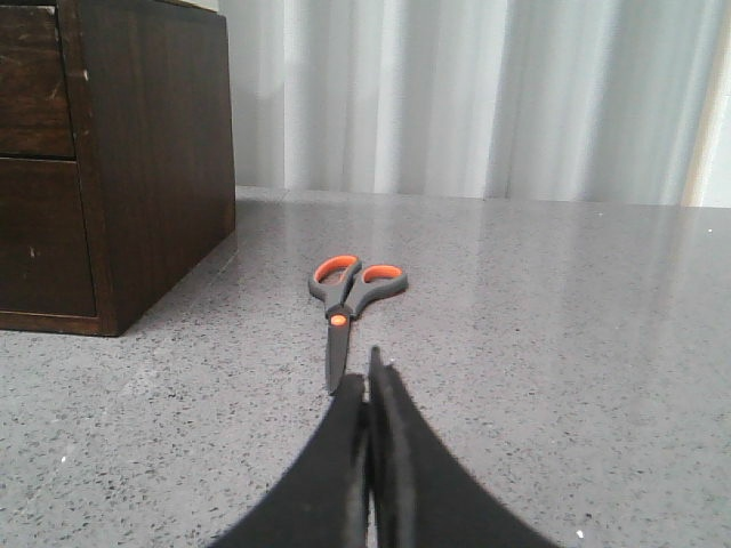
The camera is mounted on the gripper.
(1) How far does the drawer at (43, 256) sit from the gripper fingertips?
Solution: It measures 0.301m.
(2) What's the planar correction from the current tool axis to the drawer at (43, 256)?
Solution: The gripper should go 0.197m to the left and 0.047m down.
